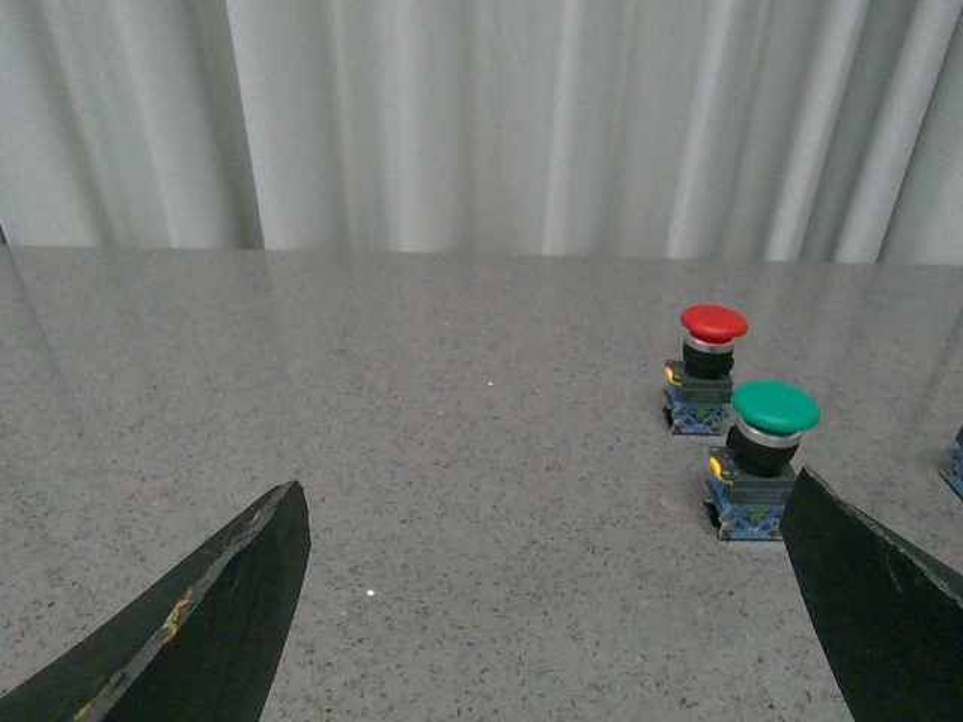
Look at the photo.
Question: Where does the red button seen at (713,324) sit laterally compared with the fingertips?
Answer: right: 0.125m

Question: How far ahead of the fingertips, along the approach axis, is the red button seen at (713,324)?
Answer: 0.235m

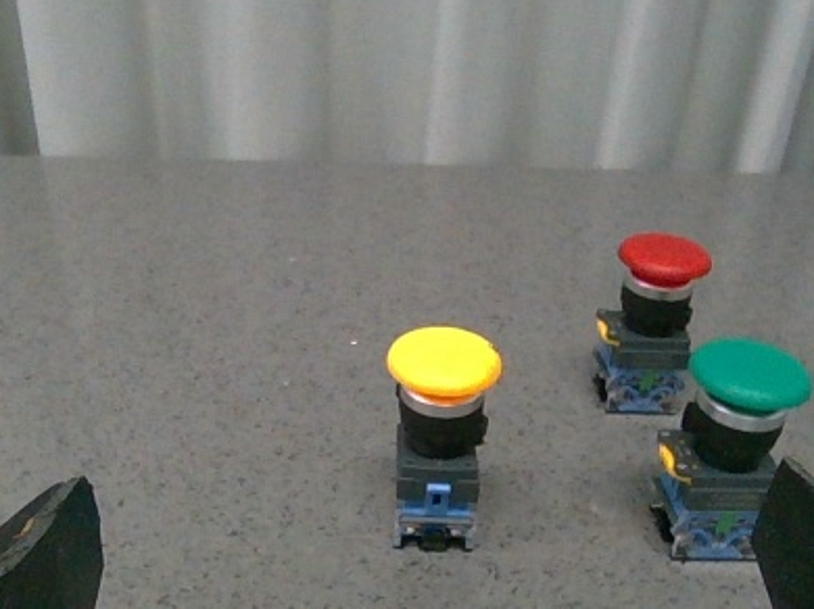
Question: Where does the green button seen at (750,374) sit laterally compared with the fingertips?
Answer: right: 0.126m

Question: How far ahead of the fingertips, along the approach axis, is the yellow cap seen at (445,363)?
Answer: 0.155m

